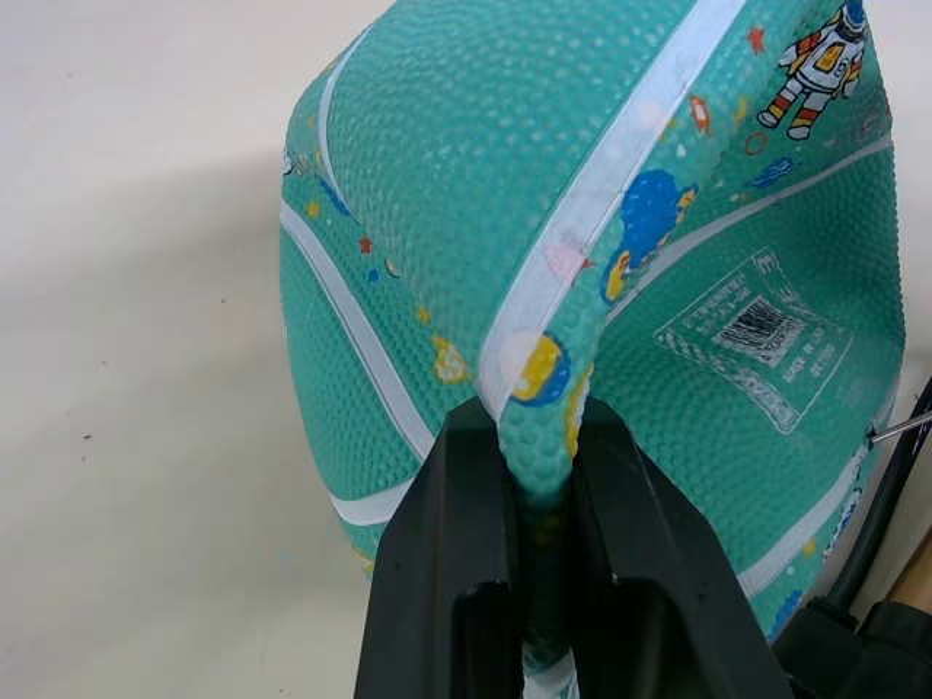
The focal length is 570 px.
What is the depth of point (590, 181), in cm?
7.1
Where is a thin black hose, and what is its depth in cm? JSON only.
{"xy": [852, 575], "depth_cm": 20.9}
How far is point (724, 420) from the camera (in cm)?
11.8
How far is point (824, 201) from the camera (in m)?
0.17
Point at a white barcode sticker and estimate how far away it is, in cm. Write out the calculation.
Position in the image: (749, 328)
Opposite edges: (706, 289), (827, 380)
Size in the image = sqrt((827 - 706)**2 + (380 - 289)**2) = 151 px
True size ~ 3.7 cm
Depth = focal length * true size / size in the image = 570 * 3.7 / 151 = 14.0 cm
